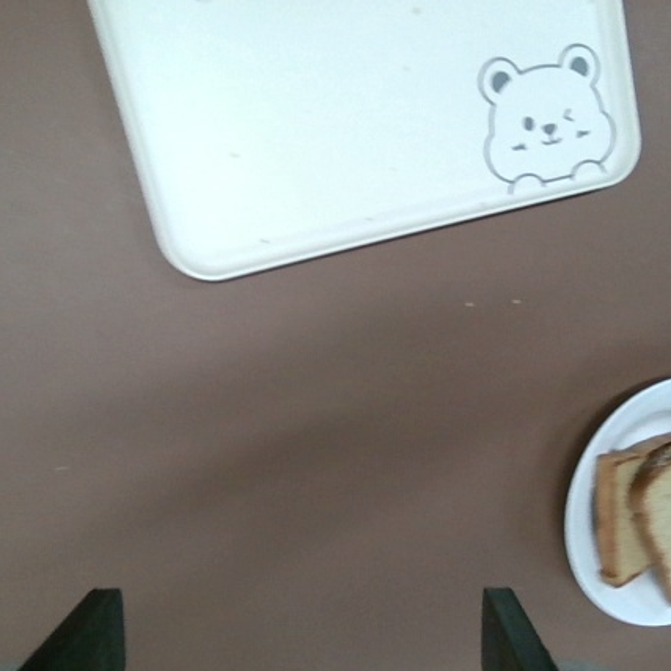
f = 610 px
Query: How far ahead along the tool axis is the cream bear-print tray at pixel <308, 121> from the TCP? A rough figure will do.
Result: Something like 0.28 m.
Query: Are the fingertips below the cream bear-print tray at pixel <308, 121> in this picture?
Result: Yes.
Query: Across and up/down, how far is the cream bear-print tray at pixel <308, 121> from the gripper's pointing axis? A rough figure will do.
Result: Move the gripper 0.01 m left and 0.21 m up.
